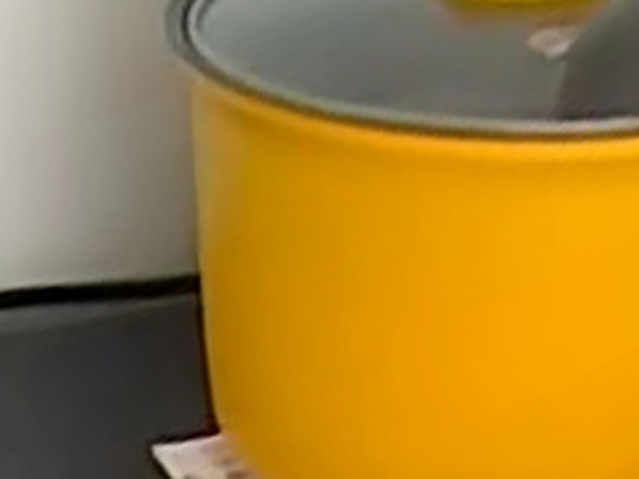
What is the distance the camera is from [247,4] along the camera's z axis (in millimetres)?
543

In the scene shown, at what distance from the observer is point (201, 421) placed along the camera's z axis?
0.56 metres

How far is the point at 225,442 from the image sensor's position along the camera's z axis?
561 mm

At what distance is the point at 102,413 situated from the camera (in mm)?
556

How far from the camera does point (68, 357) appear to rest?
0.59 metres

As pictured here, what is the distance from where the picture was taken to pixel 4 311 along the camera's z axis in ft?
2.13

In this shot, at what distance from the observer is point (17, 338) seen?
0.62 meters

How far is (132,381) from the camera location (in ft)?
1.86

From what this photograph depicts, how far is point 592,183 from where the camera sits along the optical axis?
446 mm
